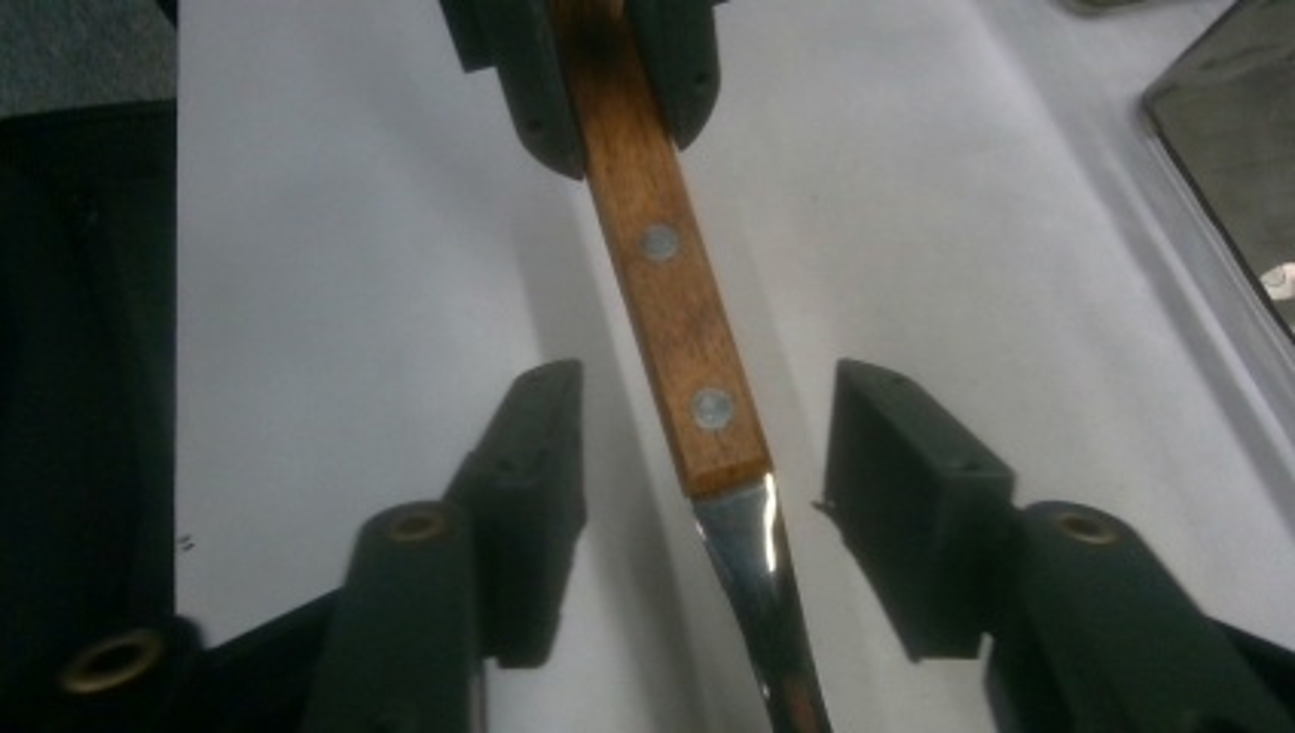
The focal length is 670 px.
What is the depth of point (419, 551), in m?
0.063
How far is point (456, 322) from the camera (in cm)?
14.2
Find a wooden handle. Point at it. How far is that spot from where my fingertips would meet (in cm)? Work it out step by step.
Where the fingertips would meet: at (699, 405), depth ≈ 11.2 cm
Wooden handle: at (636, 178), depth ≈ 10.1 cm
Forward = object depth - fingertip depth = 10.1 - 11.2 = -1.1 cm
Right of the fingertips ≈ -1.0 cm
Down from the fingertips ≈ -3.5 cm
Distance = √(forward² + right² + down²) = √((-1.1)² + (-1.0)² + (-3.5)²) = 3.8 cm
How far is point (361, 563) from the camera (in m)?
0.062
